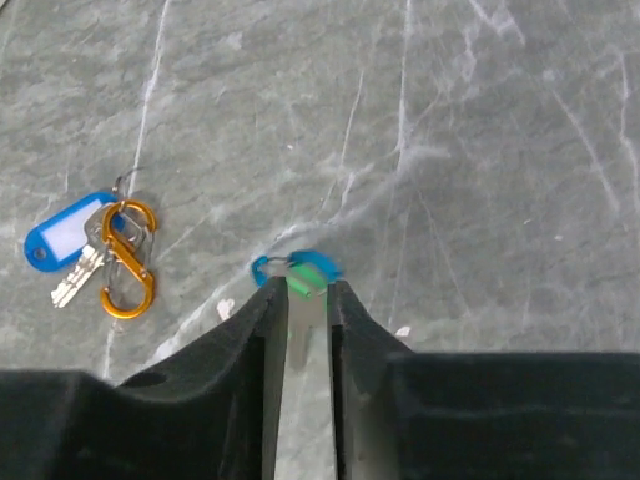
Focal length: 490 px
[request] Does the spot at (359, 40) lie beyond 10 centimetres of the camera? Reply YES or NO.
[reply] YES.
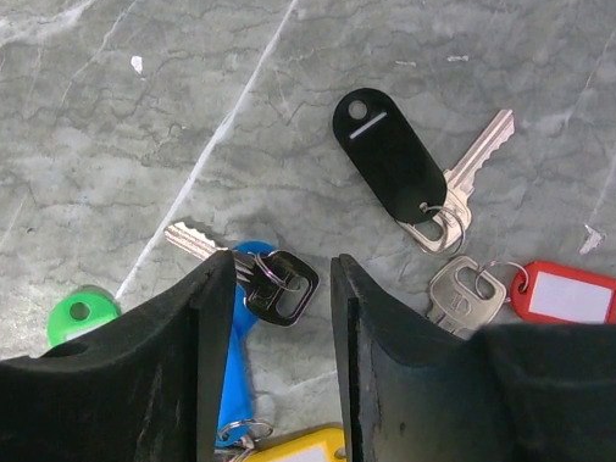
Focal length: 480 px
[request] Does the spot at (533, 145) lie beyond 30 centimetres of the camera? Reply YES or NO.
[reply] NO.
